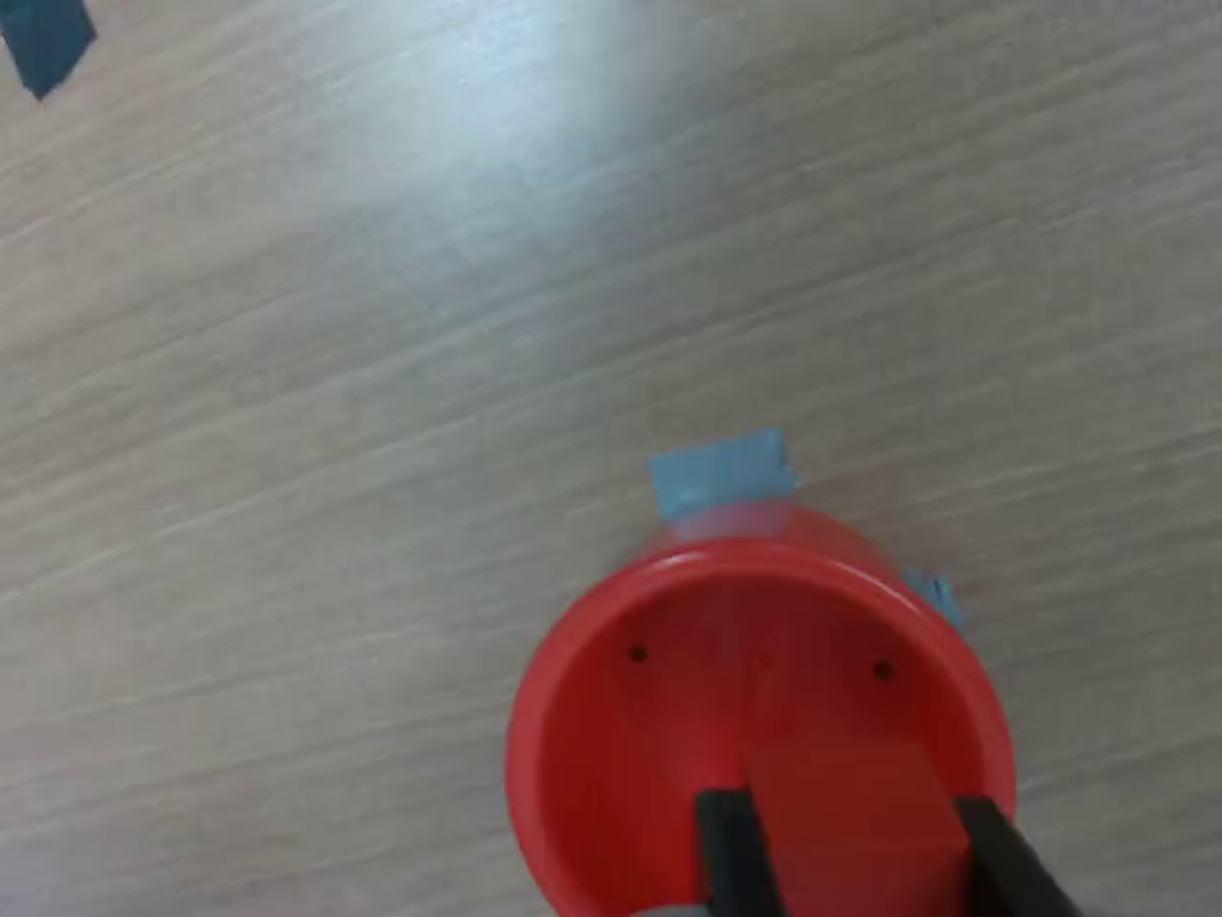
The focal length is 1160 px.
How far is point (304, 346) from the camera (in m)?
0.295
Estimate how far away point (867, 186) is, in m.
0.267
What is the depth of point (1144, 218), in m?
0.260
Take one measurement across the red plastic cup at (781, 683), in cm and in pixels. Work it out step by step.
Actual span ≈ 8.7 cm
Opposite edges: (509, 758), (957, 636)
Apparent span = √((957 - 509)² + (758 - 636)²) = 464 px
